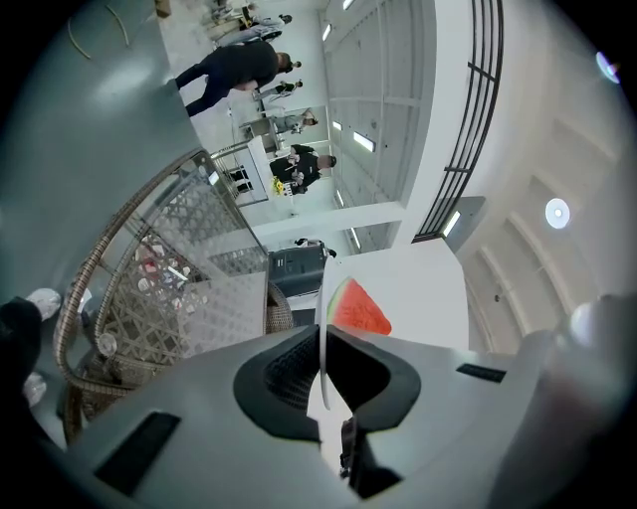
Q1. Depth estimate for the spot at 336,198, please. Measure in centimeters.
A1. 558.5 cm

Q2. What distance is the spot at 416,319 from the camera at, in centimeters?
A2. 195.9 cm

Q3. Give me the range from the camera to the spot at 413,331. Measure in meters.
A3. 1.871 m

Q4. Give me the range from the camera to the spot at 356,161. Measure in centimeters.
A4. 387.4 cm

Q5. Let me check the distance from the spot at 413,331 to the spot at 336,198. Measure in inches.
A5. 197.5 in

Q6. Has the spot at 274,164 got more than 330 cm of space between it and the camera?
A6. No

